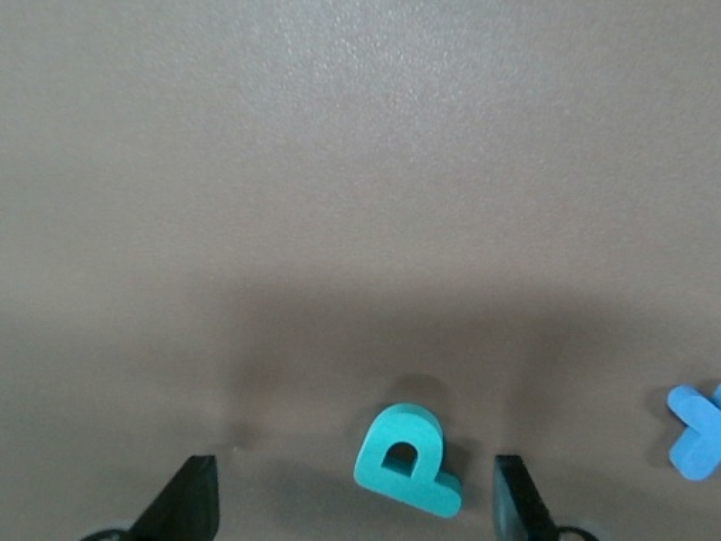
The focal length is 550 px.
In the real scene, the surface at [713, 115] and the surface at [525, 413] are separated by 9.3 centimeters, point to point.
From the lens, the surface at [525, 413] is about 15.2 centimeters away.
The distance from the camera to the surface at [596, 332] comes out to 14.7 centimeters.
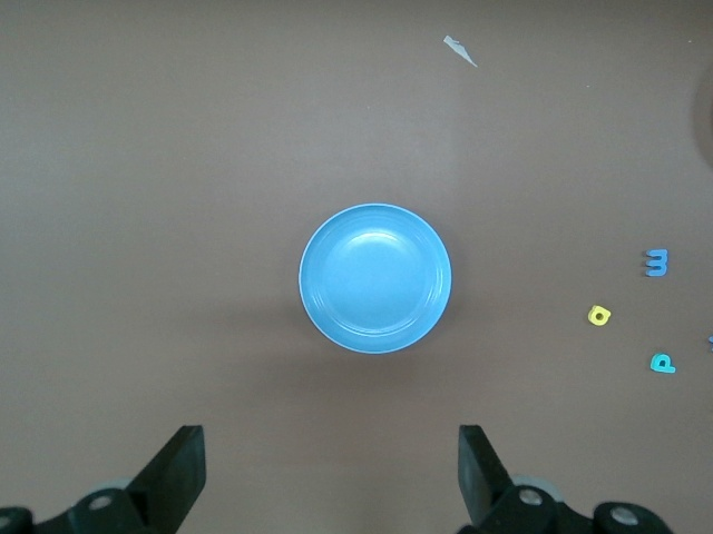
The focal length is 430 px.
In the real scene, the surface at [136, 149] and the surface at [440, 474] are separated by 61.1 centimeters, point to point.
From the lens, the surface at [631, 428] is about 61.4 centimeters away.
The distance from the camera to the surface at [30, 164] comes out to 55.9 centimeters.
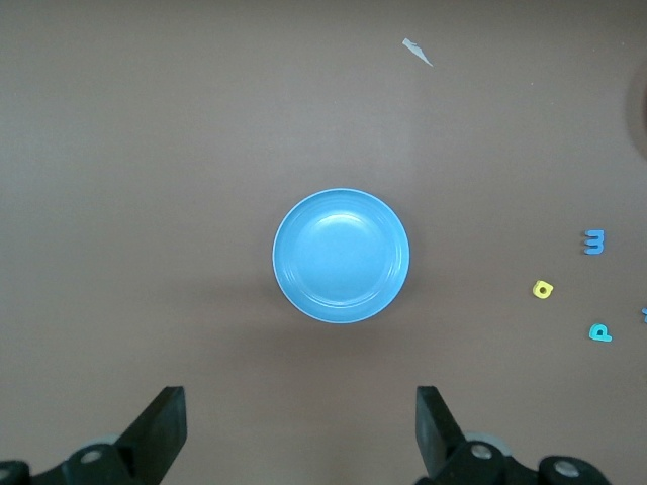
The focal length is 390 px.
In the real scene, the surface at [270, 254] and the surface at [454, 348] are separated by 31.8 centimeters, point to point.
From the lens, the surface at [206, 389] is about 61.0 centimeters away.
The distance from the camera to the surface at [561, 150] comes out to 57.3 centimeters.
